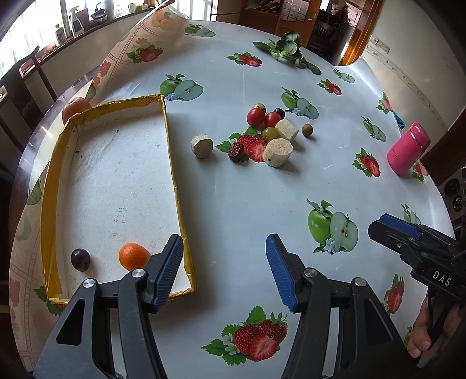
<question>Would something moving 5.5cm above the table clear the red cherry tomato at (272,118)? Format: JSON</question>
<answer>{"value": true}</answer>
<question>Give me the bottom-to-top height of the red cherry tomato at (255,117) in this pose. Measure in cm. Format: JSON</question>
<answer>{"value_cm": 2.7}</answer>
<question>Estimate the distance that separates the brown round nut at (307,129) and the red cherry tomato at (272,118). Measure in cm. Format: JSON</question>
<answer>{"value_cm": 7.1}</answer>
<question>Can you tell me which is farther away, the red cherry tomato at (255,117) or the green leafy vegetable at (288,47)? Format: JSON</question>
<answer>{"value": "green leafy vegetable"}</answer>
